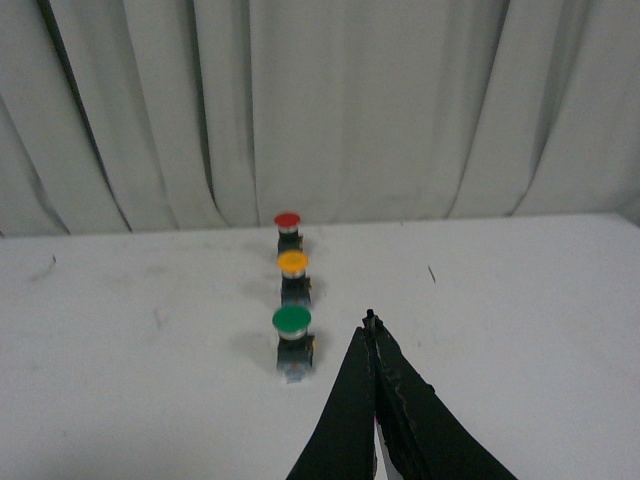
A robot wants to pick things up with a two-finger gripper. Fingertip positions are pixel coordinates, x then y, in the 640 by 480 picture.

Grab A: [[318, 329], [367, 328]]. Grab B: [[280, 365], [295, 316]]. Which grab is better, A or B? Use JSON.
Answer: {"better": "B", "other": "misses"}

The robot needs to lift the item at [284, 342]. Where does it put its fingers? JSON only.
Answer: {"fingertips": [[265, 339], [322, 340]]}

